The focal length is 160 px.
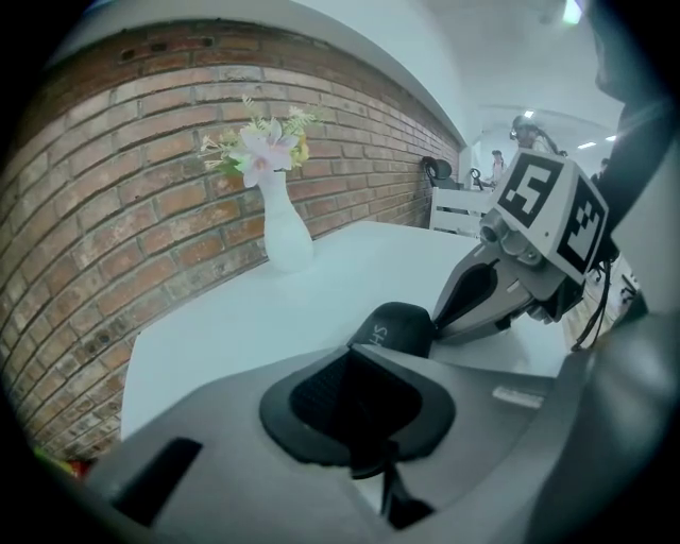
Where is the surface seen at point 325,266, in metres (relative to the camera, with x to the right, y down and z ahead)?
(-0.042, -0.008, 0.353)

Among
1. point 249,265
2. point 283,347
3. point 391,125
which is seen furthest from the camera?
point 391,125

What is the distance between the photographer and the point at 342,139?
471 millimetres

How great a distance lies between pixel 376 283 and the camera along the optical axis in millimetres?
276

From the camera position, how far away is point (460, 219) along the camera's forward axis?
2.512 feet

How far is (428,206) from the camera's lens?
122.8 cm

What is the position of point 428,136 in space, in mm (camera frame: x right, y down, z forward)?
(651, -1036, 951)

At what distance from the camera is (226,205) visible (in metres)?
0.308

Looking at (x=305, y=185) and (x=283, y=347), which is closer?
(x=283, y=347)

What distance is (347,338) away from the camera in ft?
0.619

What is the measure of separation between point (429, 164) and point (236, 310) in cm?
128.8

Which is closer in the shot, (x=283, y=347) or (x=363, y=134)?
(x=283, y=347)

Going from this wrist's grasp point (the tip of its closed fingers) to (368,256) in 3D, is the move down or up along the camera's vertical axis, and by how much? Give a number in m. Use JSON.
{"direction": "up", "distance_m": 0.083}

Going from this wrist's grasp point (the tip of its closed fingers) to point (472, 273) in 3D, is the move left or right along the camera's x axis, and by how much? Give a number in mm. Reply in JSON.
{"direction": "right", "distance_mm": 130}

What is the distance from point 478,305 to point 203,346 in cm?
35.4

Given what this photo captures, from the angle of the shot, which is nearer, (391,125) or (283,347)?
(283,347)

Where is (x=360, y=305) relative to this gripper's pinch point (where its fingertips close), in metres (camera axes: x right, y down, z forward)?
(0.016, 0.000, 0.125)

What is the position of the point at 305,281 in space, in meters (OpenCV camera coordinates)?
(-0.077, 0.023, 0.309)

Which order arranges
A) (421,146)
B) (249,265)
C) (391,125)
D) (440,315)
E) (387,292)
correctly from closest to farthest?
(440,315) < (387,292) < (249,265) < (391,125) < (421,146)

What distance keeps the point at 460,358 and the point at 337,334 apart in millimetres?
147

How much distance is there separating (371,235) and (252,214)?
1.110ft

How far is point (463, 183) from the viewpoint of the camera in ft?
6.626

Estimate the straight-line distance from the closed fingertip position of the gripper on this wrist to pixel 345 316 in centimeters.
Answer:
11.2

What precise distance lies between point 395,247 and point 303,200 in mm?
296

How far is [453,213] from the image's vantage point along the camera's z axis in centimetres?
78.4

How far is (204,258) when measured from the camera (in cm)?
30.1

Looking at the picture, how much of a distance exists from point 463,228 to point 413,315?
91.2cm
